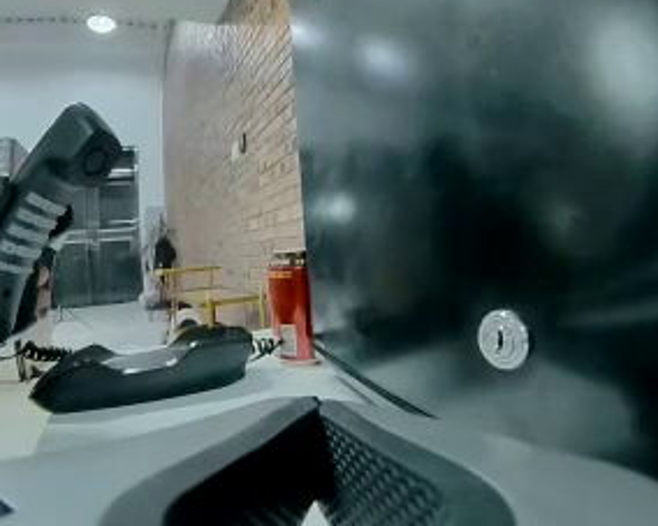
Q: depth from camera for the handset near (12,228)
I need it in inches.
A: 6.9in
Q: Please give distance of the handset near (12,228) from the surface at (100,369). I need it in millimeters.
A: 123mm
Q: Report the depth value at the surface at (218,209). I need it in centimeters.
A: 224.7cm
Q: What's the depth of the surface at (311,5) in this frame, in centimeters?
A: 23.6cm
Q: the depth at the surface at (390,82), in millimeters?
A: 163mm
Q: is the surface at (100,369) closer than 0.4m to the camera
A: yes
